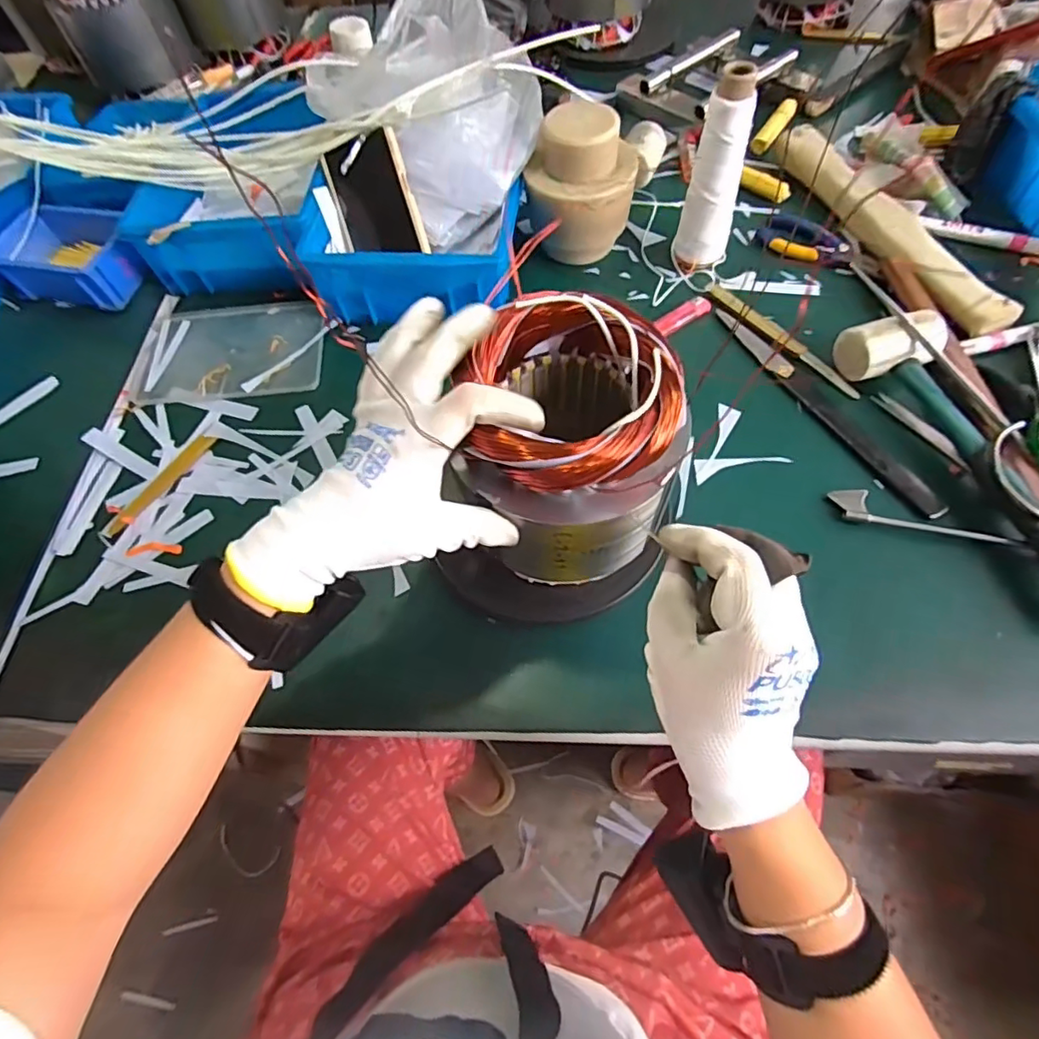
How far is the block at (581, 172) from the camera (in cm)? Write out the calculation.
Endpoints: (582, 99), (582, 267)
Actual size ~ 17.1 cm
Size in the image = 267 - 99 = 168 px
Focal length ~ 570 px
Depth = focal length * actual size / size in the image = 570 * 17.1 / 168 = 58.0 cm
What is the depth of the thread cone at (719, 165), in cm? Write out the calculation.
Endpoints: (746, 61), (692, 271)
Actual size ~ 20.6 cm
Size in the image = sqrt((746 - 692)**2 + (271 - 61)**2) = 217 px
Depth = focal length * actual size / size in the image = 570 * 20.6 / 217 = 54.1 cm
